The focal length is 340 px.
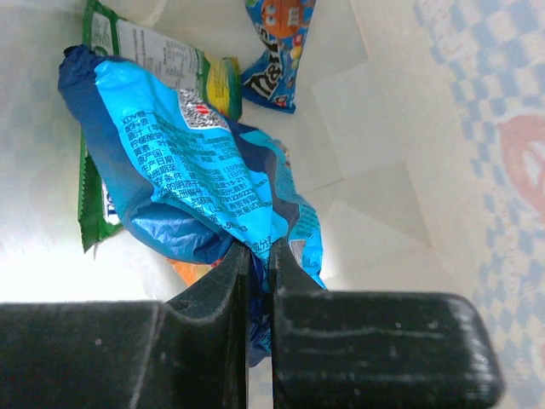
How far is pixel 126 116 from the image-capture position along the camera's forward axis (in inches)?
4.83

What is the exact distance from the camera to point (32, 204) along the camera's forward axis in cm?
22.9

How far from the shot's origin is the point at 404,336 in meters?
0.032

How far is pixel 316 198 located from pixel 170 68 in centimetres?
20.7

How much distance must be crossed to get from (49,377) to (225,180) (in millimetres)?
105

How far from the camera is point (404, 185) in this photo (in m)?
0.315

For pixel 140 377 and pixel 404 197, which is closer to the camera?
pixel 140 377

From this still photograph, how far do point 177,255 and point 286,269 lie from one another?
0.154ft

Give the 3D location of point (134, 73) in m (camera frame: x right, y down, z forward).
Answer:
(-0.055, -0.049, 0.126)

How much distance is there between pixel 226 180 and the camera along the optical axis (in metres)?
0.131

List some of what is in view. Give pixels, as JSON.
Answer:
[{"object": "green glossy packet", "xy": [92, 209]}]

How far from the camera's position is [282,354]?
3.1 centimetres

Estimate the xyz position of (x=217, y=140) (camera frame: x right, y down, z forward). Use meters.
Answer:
(-0.025, -0.025, 0.137)

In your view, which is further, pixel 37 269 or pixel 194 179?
pixel 37 269

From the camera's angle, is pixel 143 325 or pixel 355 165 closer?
pixel 143 325

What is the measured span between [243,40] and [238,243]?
0.273 metres

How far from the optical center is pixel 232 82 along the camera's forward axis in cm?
28.4

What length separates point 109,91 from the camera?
0.408 ft
